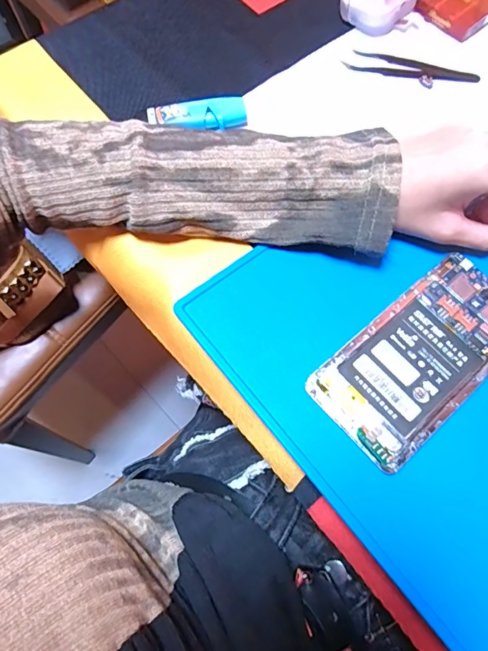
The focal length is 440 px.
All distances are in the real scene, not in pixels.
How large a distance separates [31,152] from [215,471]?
0.261m

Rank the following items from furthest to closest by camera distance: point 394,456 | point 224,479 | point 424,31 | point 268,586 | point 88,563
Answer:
point 424,31, point 224,479, point 268,586, point 394,456, point 88,563

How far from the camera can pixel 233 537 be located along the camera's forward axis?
284mm

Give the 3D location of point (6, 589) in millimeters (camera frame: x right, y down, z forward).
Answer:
(-98, 110, 185)

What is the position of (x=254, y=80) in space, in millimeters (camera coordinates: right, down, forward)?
(9, -203, 366)

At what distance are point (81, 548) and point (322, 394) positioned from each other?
0.488 ft

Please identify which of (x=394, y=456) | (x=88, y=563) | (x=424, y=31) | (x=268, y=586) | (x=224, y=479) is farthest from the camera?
(x=424, y=31)

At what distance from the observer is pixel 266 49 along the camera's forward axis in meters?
0.380

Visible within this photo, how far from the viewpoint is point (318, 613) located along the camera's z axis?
27.6cm

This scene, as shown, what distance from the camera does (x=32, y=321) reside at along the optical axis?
586 millimetres

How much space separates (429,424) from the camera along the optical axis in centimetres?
24.3

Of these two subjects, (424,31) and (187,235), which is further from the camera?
(424,31)

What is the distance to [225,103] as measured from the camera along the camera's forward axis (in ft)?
1.107

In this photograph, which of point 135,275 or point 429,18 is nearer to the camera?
point 135,275

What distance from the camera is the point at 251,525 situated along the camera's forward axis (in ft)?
0.954

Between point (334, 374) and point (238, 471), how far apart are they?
0.138 meters

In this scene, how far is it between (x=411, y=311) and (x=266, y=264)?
3.89 inches

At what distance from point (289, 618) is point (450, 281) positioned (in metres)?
0.235

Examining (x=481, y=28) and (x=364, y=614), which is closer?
(x=364, y=614)

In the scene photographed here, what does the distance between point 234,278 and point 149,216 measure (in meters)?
0.066

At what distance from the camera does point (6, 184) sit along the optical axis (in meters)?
0.273

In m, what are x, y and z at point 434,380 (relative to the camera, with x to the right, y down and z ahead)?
(0.114, 0.033, 0.256)

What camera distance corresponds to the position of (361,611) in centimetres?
28.8
